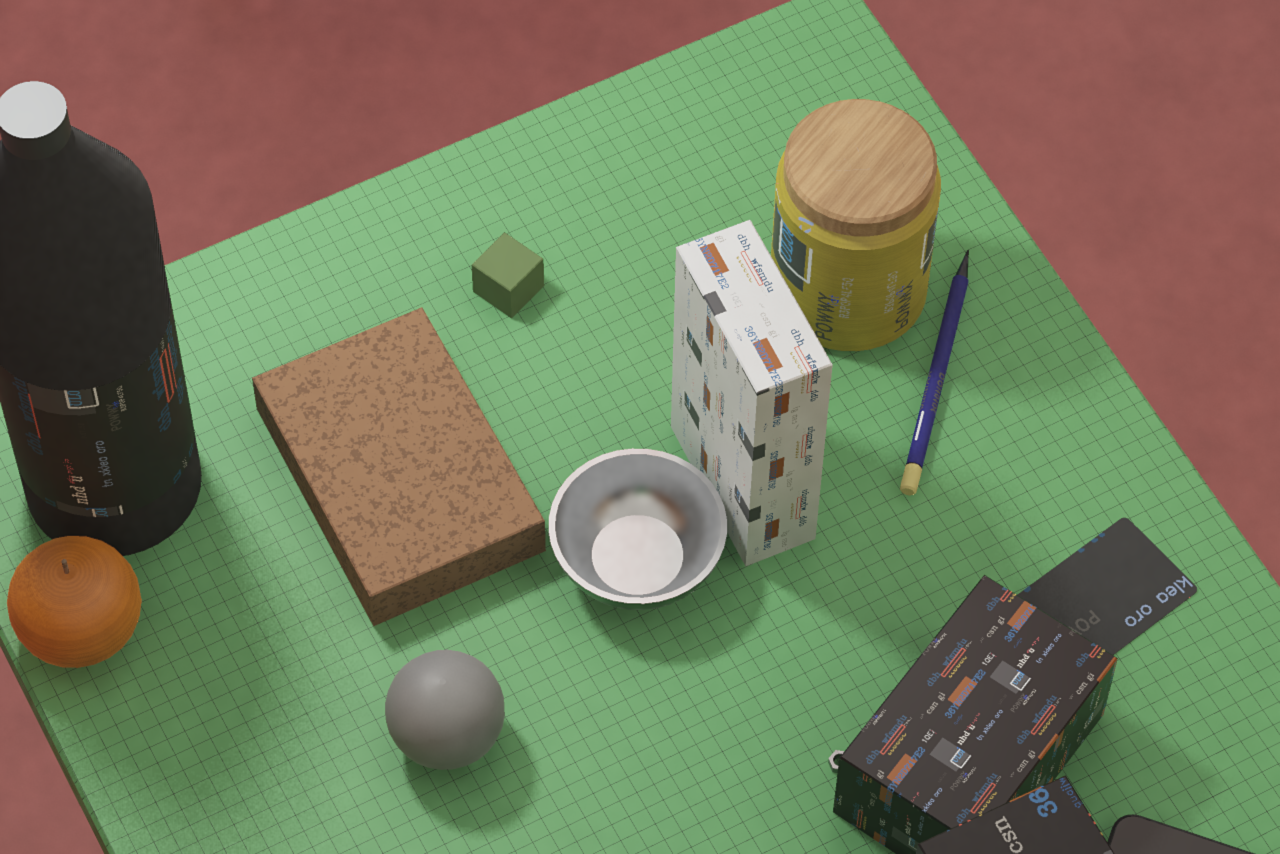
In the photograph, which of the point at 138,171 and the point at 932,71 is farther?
the point at 932,71

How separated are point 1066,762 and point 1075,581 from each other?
0.101 m

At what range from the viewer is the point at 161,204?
299.9cm

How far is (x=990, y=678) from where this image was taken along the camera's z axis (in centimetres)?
172.6

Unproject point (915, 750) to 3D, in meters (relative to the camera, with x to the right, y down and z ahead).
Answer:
(0.127, 0.149, 1.706)

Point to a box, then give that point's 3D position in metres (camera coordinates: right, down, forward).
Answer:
(973, 721), at (0.154, 0.136, 1.715)

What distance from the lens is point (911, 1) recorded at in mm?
3114

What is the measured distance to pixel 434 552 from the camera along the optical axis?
5.878ft

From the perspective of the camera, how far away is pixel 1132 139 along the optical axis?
9.977 ft

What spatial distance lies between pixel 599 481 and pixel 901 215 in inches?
7.79

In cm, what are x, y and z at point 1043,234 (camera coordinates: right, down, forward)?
(32.6, -15.5, 299.1)

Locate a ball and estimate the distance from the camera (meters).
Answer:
[444, 709], 1.722 meters

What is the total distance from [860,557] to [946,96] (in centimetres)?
128.8

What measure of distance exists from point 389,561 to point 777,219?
25.8 centimetres

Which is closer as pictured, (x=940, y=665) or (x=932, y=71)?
(x=940, y=665)

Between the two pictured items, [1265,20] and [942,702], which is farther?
[1265,20]

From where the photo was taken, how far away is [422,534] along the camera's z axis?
1.797 metres

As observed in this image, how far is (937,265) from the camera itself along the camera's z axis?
1919mm

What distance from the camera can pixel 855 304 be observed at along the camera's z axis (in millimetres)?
1847
